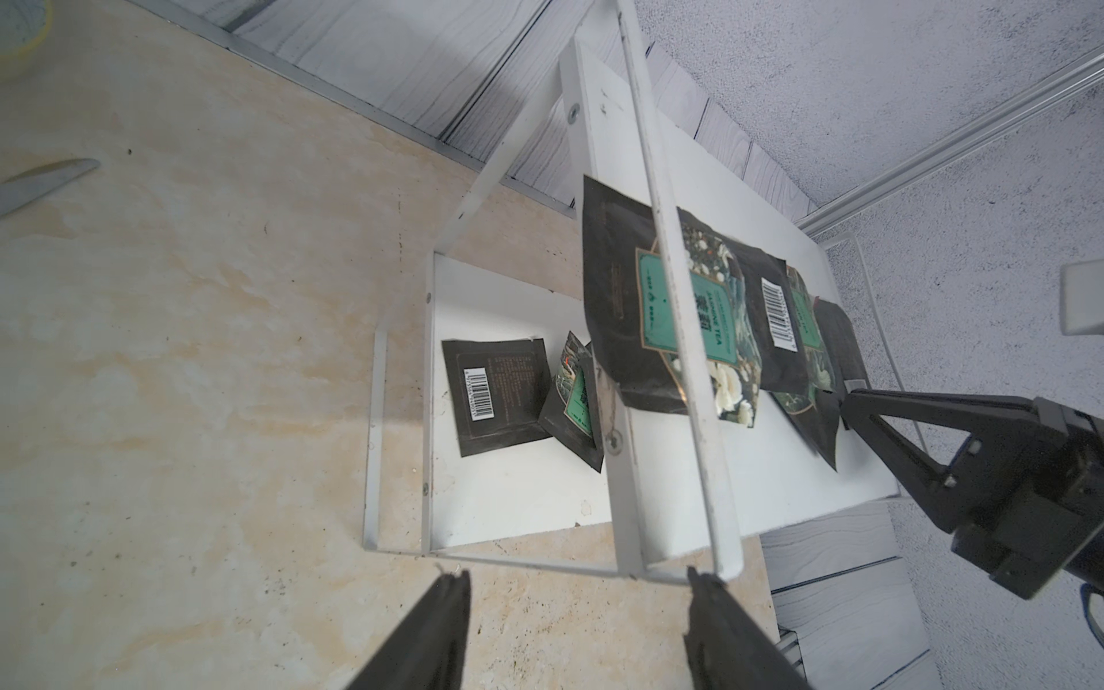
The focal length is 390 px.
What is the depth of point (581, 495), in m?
0.32
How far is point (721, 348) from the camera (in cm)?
15.0
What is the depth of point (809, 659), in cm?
72.8
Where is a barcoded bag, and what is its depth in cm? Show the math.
Position in the image: (500, 379)
Edge pixels: (492, 342), (510, 445)
Size in the image = sqrt((510 - 492)**2 + (445 - 342)**2) = 105 px
True size ~ 7.5 cm
Distance from the camera = focal length * true size / size in the image = 390 * 7.5 / 105 = 27.9 cm
